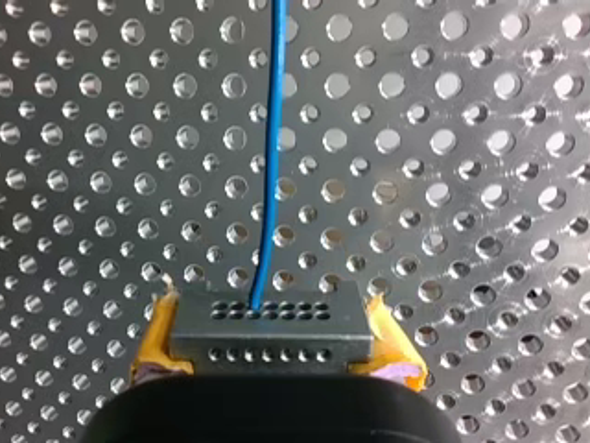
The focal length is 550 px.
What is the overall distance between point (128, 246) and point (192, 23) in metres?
0.099

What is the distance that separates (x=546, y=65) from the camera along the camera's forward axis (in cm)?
20.1

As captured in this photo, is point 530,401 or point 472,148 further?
point 530,401

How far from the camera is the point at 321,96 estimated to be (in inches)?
8.42

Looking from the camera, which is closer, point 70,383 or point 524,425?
point 524,425

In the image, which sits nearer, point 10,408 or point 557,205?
point 557,205

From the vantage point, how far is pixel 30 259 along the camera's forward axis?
0.826 ft

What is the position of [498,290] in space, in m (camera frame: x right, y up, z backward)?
(0.081, -0.028, -0.226)

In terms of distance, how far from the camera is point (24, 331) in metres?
0.262

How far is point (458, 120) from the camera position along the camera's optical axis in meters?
0.210

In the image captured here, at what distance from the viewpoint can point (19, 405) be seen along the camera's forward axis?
0.276 m

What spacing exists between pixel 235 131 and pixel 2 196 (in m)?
0.114

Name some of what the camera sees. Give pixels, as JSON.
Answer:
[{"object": "blue cable", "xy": [270, 139]}, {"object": "black connector", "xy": [271, 320]}]

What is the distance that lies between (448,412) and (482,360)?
0.092 feet

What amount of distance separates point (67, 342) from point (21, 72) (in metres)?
0.125

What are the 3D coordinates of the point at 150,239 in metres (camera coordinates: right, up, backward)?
(-0.063, -0.008, -0.240)

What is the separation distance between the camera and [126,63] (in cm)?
22.0

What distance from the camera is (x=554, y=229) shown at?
21.6 cm
